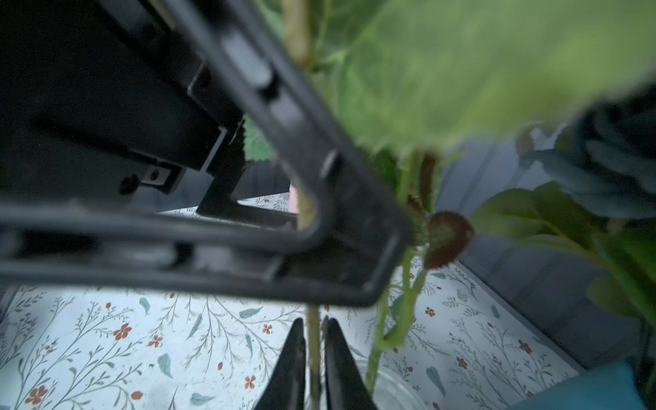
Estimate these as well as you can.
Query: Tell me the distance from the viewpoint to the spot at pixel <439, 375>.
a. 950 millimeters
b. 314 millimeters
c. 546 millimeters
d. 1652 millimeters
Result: b. 314 millimeters
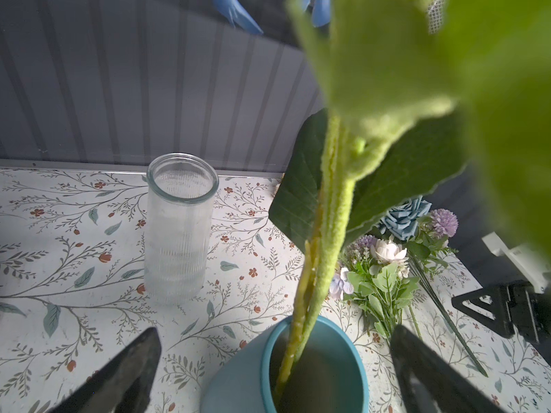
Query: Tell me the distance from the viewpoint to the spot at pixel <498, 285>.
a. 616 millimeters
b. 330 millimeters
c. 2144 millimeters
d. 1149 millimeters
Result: b. 330 millimeters
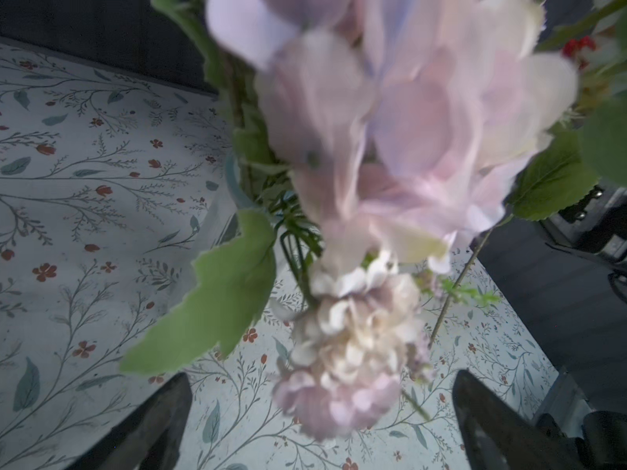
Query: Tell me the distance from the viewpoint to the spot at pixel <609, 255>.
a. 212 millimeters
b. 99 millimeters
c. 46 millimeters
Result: a. 212 millimeters
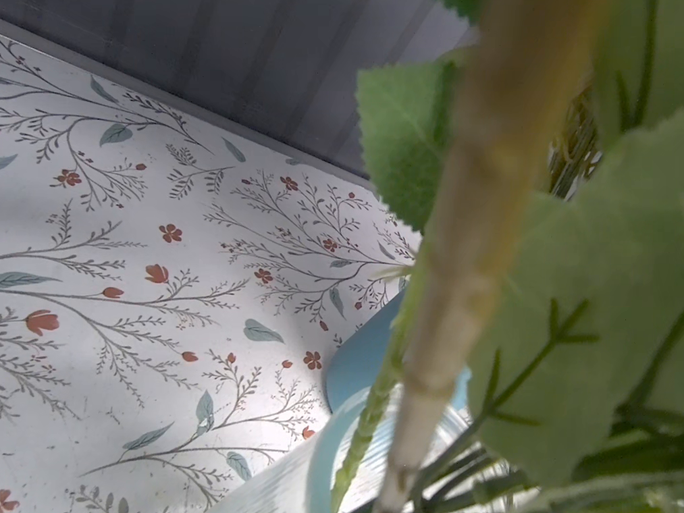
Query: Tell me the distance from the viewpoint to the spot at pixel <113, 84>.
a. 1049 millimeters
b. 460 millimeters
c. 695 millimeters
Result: b. 460 millimeters
